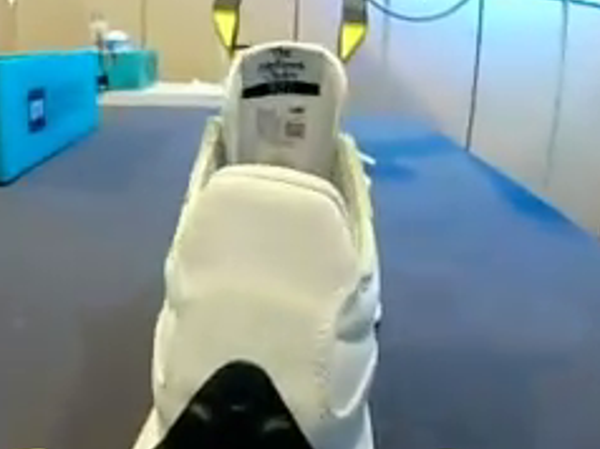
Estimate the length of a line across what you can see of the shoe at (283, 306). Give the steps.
Actual span ≈ 5.7 cm
Endpoints: (167, 282), (374, 326)
Apparent span = √((374 - 167)² + (326 - 282)²) = 212 px
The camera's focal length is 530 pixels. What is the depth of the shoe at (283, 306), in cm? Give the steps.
Depth = focal length · actual span / apparent span = 530 · 5.7 / 212 = 14.2 cm
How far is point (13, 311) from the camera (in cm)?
30.4
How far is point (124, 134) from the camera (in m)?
0.84
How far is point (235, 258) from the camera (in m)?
0.14
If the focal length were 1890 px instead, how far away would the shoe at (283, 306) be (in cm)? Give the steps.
Depth = focal length · actual span / apparent span = 1890 · 5.7 / 212 = 50.8 cm
